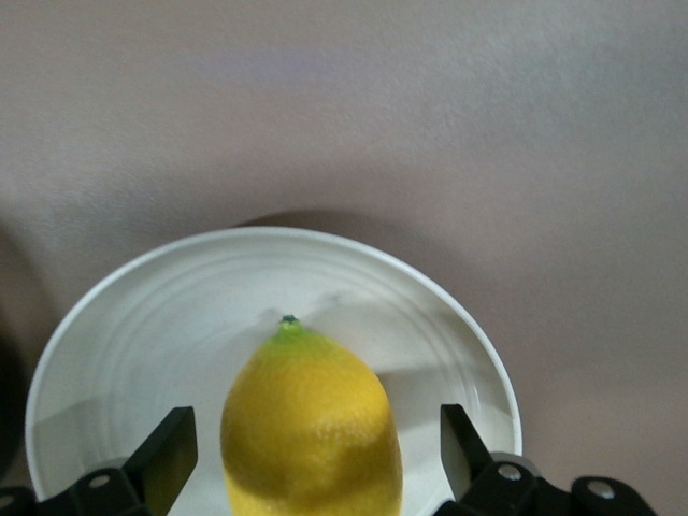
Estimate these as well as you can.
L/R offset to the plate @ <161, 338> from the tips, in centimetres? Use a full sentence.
Lining my fingers up with the plate @ <161, 338> takes a sideways move of 6.8 centimetres to the left.

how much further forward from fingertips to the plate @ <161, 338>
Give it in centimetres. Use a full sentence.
The remaining forward travel before the fingers are even with the plate @ <161, 338> is 1.6 centimetres.

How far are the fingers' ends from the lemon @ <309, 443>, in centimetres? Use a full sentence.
From the fingertips, the distance to the lemon @ <309, 443> comes to 3.9 centimetres.

